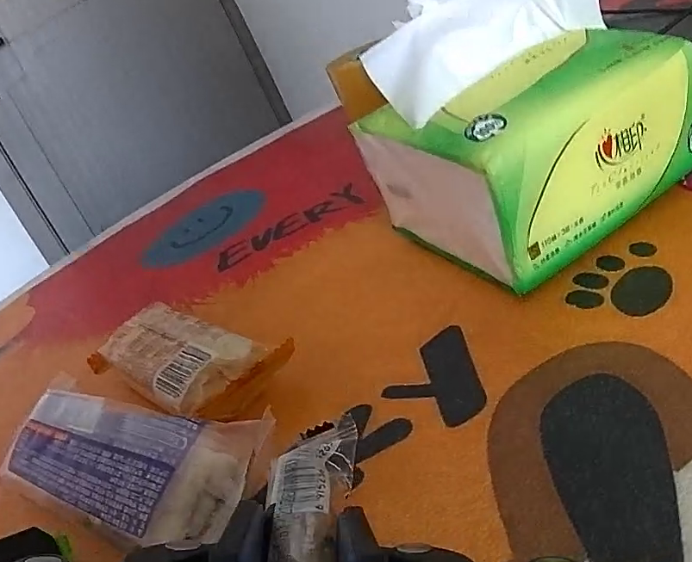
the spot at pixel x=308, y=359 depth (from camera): 254 millimeters.
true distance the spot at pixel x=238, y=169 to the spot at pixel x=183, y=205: 53 millimeters.
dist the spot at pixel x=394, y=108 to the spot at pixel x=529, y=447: 142 millimeters.
